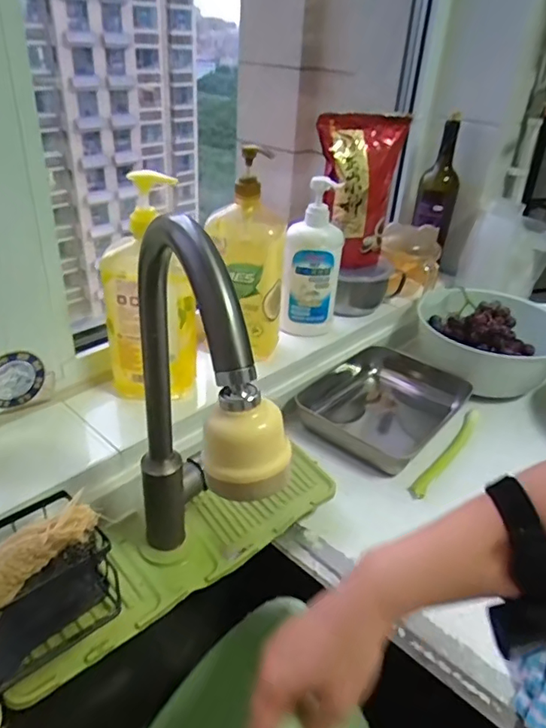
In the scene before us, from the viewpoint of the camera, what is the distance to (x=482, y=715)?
1.591 feet

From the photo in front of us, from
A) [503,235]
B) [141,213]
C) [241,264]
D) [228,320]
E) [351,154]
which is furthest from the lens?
[503,235]

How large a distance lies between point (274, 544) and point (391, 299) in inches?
21.51

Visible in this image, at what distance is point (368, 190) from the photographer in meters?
0.874

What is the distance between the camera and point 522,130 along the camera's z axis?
3.373 ft

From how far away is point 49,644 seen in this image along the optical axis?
508 millimetres

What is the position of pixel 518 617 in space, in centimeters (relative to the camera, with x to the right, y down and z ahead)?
(16.2, 16.7, 35.8)

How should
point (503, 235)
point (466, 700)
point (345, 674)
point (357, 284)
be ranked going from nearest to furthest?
point (345, 674)
point (466, 700)
point (357, 284)
point (503, 235)

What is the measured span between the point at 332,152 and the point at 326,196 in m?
0.068

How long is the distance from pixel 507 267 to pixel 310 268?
0.574 meters

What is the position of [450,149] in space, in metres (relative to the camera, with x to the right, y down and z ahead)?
(0.350, -0.424, 1.072)

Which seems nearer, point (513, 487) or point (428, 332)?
point (513, 487)

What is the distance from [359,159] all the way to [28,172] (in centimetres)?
48.1

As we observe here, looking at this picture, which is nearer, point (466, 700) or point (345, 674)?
point (345, 674)

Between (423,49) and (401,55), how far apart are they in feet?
0.256

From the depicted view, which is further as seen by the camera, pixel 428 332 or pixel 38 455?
pixel 428 332

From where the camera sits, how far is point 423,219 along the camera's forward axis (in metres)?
1.124

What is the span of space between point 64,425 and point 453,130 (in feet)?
2.850

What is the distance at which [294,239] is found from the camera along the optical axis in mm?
809

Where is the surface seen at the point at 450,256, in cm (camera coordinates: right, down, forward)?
(39.0, -23.5, 119.2)

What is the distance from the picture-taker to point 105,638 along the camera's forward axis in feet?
1.672

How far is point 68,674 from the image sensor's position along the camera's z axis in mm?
489

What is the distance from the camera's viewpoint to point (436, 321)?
0.995 metres
